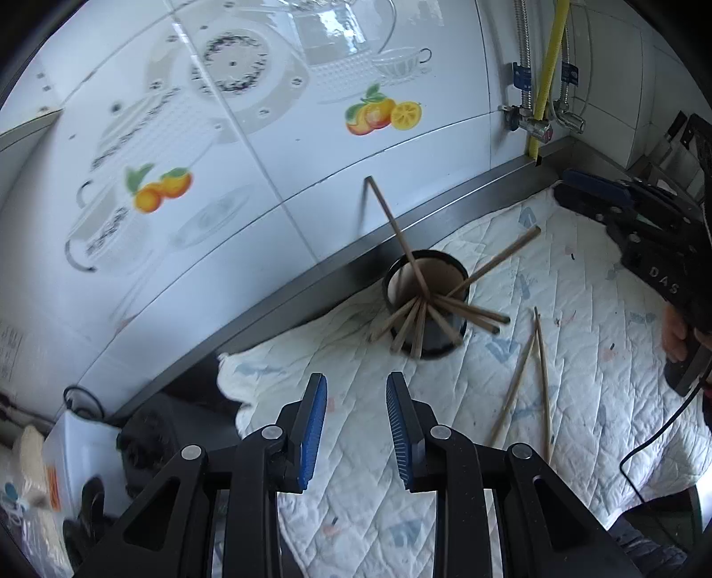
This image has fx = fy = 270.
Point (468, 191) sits 14.4 in from the camera.
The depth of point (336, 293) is 15.2 in.
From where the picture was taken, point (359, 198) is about 12.7 in away.
